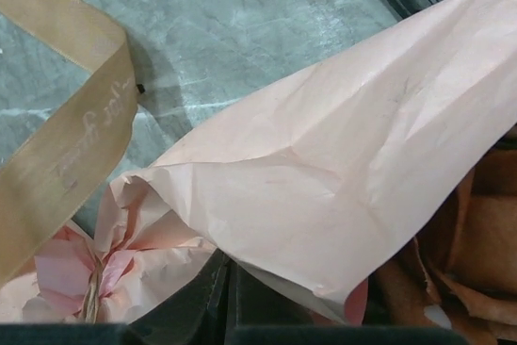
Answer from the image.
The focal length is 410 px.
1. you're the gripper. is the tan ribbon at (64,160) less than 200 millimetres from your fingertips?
yes
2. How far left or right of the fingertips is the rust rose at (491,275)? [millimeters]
67 right
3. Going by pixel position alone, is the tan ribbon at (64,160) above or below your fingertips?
above
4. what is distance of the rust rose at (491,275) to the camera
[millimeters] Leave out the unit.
102
